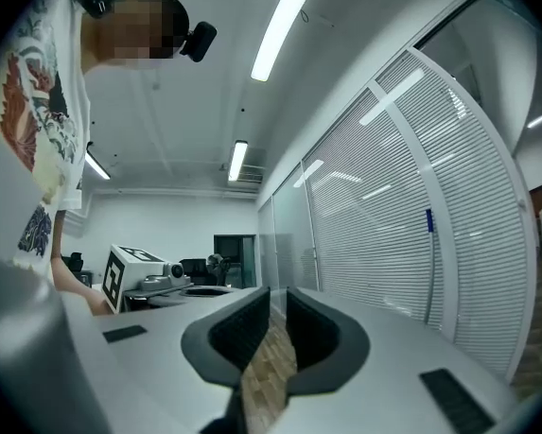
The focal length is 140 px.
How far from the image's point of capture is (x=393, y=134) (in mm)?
726

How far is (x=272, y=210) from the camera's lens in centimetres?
296.8

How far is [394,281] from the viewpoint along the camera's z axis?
2.349 ft

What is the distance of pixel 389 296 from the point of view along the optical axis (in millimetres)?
733

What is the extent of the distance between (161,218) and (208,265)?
206.8 cm

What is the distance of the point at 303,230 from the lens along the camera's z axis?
1.866 m

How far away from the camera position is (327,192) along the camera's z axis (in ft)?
4.682

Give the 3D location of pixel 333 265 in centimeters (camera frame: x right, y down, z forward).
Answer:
(62.4, 48.5, 131.0)

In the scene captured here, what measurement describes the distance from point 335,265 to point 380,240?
21.69 inches

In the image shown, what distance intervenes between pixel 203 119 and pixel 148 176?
2.357 m

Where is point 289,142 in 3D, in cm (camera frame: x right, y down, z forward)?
(31.1, -126.7, 223.7)

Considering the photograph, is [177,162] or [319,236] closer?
[319,236]

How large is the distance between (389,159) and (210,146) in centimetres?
334.4

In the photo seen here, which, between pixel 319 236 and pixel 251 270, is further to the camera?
pixel 251 270

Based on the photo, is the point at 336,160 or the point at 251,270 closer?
the point at 336,160

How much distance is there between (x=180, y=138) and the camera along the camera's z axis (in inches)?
101.33

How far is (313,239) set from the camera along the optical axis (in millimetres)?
1633

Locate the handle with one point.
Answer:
[431,277]
